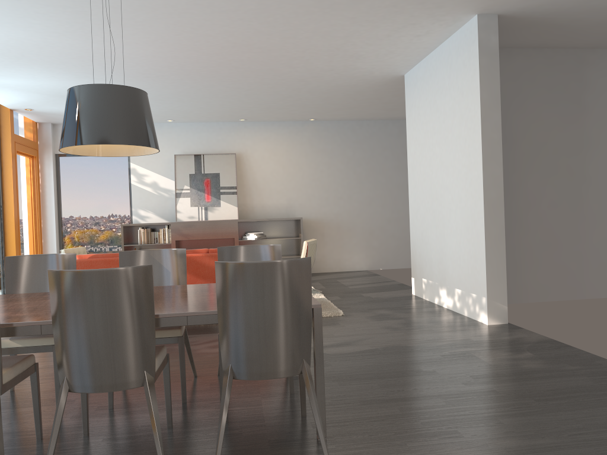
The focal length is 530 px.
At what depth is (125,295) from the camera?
2403mm

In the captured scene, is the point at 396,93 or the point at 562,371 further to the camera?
the point at 396,93

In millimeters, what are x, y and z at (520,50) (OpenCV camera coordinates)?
(2678, -2132, 6479)

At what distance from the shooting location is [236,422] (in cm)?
301

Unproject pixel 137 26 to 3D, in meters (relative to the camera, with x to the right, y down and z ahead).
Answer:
(-1.68, -1.98, 5.30)

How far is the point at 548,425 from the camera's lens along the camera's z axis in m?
2.81

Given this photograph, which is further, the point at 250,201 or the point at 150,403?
the point at 250,201

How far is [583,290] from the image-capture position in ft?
21.7

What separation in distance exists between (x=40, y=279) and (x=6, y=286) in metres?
0.22

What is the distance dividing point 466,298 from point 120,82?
5413 millimetres

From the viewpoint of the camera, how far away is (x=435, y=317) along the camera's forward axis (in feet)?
19.1

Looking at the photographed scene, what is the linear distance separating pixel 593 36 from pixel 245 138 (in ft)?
21.2

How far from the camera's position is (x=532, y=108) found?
6503 mm

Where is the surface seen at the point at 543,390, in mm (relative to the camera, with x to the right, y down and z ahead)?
(1529, 1070, 3351)

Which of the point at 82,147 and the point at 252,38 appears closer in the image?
the point at 82,147

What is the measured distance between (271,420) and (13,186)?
7.58m

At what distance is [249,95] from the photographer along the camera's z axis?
27.5 feet

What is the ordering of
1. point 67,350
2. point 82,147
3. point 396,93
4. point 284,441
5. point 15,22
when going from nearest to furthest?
point 67,350 < point 284,441 < point 82,147 < point 15,22 < point 396,93

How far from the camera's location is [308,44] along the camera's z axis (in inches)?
237

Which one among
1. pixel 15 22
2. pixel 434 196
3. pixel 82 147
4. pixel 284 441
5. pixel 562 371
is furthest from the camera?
pixel 434 196

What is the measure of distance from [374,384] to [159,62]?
4809 mm

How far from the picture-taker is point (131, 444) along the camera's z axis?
277cm

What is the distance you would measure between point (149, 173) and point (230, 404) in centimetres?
788
